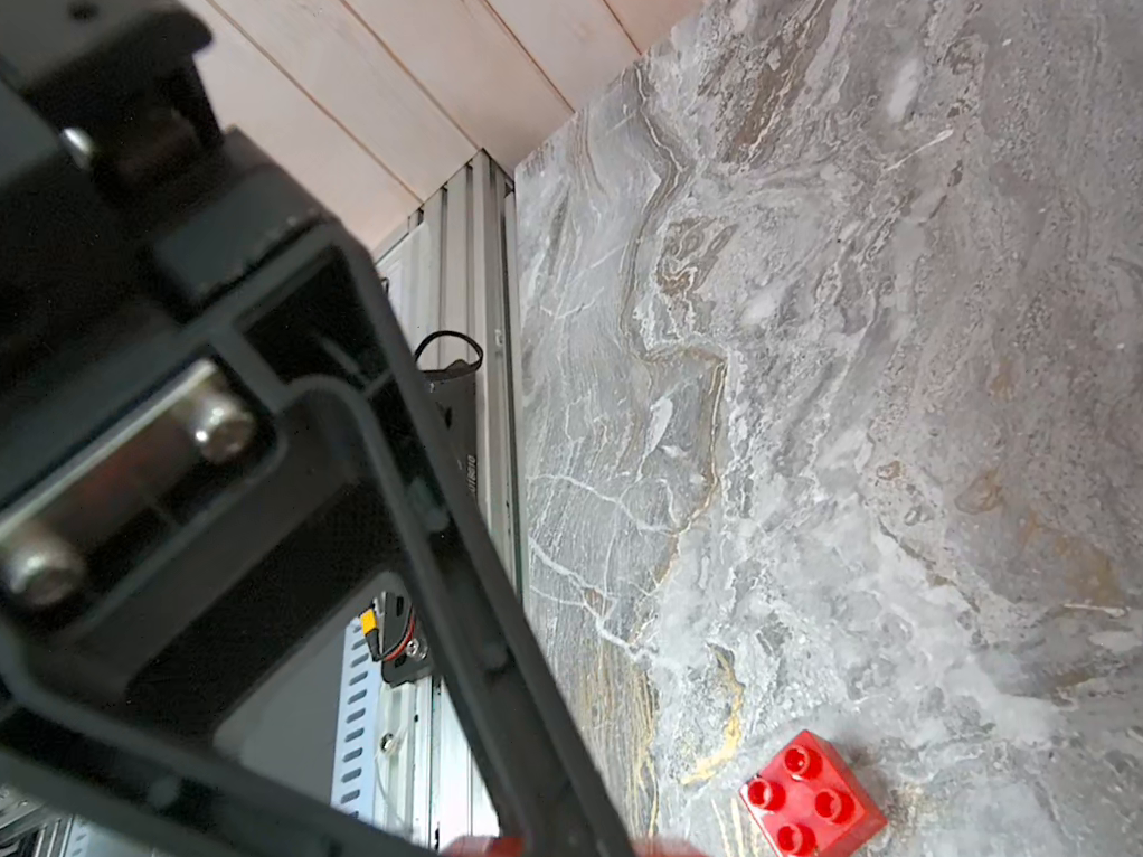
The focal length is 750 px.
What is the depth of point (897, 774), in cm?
24.3
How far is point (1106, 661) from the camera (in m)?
0.22
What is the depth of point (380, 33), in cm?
52.8
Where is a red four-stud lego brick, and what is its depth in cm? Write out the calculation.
Pixel: (815, 812)
Endpoints: (770, 841), (851, 772)
Apparent size = √((851 - 770)² + (841 - 772)²) = 106 px
True size ≈ 3.3 cm
Distance from the camera = focal length × true size / apparent size = 750 × 3.3 / 106 = 23.3 cm
